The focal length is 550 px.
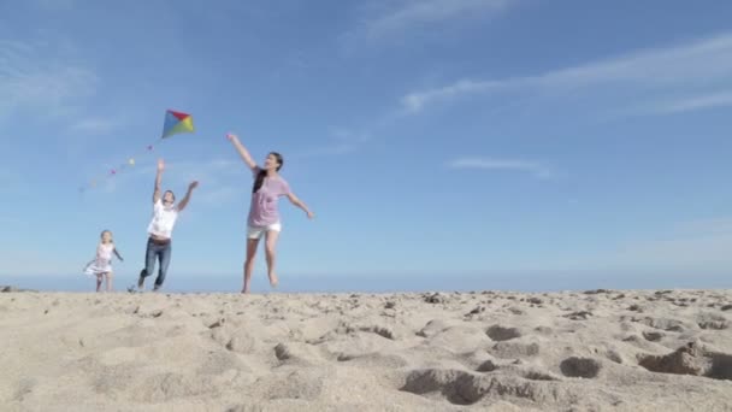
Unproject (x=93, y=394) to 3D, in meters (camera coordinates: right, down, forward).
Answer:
(-1.07, 0.74, 2.14)

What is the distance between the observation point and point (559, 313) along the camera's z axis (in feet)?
13.8

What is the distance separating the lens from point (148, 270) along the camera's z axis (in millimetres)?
7484

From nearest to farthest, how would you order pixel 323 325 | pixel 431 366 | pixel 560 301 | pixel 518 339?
pixel 431 366 → pixel 518 339 → pixel 323 325 → pixel 560 301

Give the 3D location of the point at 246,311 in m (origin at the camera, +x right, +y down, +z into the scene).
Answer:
(-0.94, 0.82, 4.27)

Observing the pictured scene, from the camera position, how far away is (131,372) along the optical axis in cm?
229

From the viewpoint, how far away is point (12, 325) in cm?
344

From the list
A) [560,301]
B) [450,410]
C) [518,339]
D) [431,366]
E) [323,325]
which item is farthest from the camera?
[560,301]

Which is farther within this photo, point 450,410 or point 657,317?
point 657,317

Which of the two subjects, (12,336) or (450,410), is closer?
(450,410)

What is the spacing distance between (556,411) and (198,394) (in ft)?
4.23

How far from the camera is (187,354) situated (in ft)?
8.72

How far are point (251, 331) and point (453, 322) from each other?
1358 mm

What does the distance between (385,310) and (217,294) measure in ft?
8.58

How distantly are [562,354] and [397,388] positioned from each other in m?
0.87

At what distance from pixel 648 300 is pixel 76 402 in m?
4.89

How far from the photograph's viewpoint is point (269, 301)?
5.02m

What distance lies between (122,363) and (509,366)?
173cm

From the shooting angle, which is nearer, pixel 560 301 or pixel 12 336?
pixel 12 336

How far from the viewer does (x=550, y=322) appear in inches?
142

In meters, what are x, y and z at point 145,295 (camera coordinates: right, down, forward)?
(-2.30, 0.93, 5.68)

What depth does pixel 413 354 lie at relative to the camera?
2.69 metres

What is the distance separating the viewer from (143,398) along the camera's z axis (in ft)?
6.86
